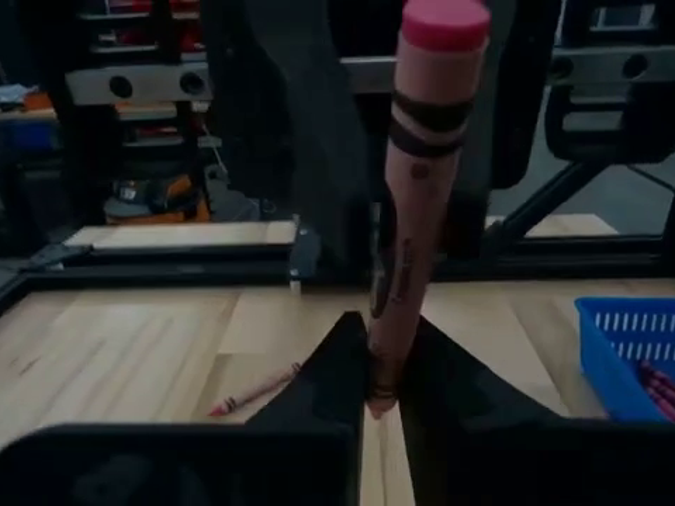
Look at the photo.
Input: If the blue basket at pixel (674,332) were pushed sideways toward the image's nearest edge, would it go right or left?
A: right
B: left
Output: A
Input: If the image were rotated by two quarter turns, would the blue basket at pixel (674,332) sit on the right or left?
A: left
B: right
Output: A
